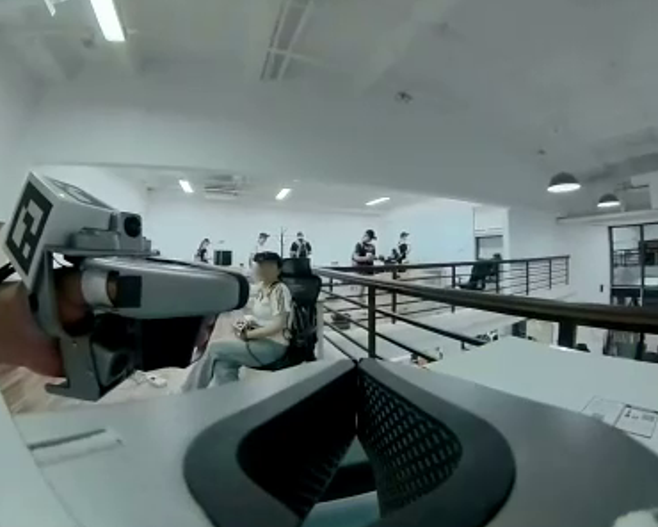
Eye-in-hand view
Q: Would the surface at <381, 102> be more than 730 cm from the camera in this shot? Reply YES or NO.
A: NO
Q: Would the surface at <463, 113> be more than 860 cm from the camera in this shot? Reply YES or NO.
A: NO
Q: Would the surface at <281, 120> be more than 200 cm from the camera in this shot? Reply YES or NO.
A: YES
